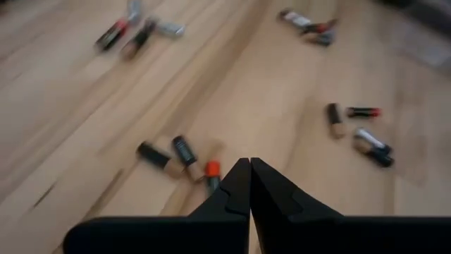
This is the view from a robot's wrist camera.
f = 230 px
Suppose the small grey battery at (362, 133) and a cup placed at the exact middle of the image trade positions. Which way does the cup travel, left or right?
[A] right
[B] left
[A]
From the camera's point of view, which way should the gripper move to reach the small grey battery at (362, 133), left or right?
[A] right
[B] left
[A]
